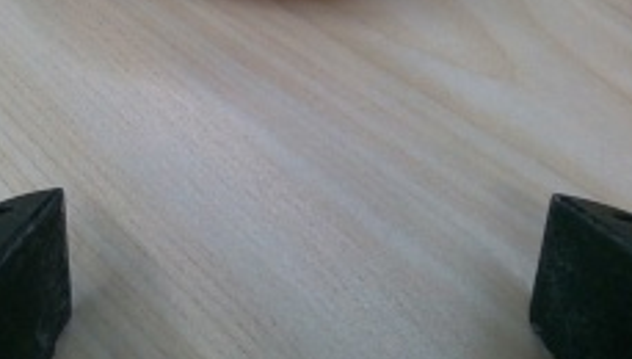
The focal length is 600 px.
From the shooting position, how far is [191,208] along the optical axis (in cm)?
10.9

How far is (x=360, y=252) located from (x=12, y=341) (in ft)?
0.200

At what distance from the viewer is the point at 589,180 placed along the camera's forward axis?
123 mm

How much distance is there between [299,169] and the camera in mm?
116

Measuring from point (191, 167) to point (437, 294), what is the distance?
50 millimetres

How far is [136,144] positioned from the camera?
115mm

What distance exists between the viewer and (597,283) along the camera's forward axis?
0.262 ft

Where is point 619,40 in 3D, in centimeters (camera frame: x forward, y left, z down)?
(14.2, -6.7, -3.1)

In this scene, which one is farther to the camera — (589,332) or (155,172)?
(155,172)

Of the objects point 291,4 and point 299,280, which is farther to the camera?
point 291,4

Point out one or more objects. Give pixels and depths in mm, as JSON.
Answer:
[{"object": "wooden table", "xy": [280, 191], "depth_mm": 113}]

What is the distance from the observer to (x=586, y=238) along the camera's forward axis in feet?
0.269

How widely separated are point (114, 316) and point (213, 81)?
5.2 centimetres

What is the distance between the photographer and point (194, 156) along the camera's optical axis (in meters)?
0.115

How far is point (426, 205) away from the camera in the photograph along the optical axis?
0.380ft

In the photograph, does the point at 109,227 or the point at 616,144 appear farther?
the point at 616,144

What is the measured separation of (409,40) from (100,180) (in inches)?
2.88

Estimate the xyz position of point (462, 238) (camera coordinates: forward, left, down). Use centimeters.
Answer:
(11.3, -2.6, 1.1)
